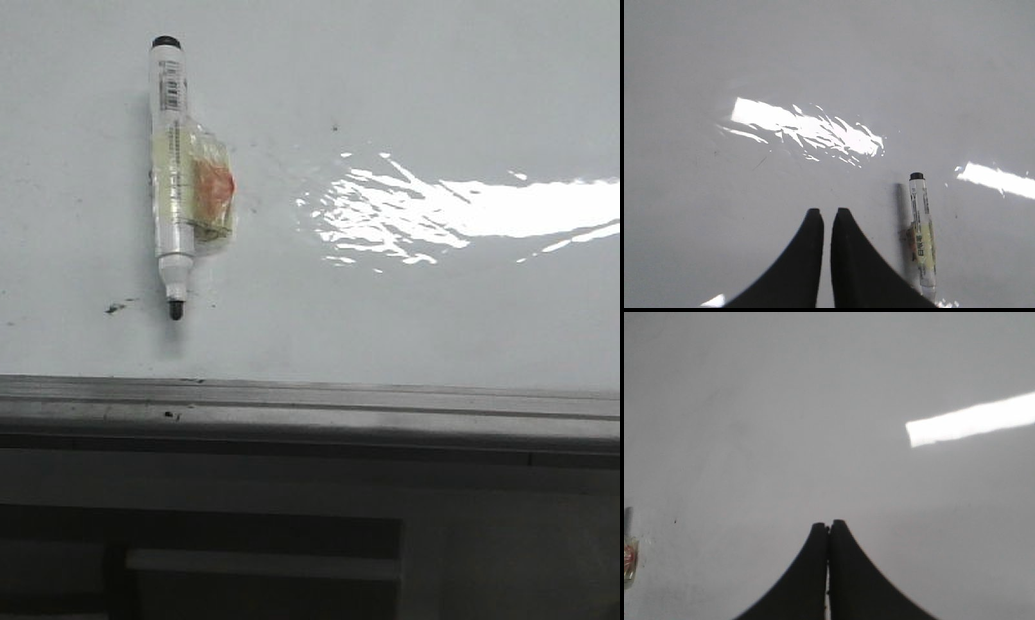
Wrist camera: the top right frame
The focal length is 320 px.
1. Compute the depth of the spot at x=813, y=127 in camera coordinates.
About 12.6 inches from the camera.
2. Please determine how far apart the marker at x=921, y=235 and the spot at x=771, y=68 are.
They're about 8.7 inches apart.
3. am i right that the marker at x=921, y=235 is further from camera than the spot at x=953, y=172
no
4. How long would a straight line from the spot at x=813, y=127 to the spot at x=778, y=275 be?
About 9.9 inches, straight-line.
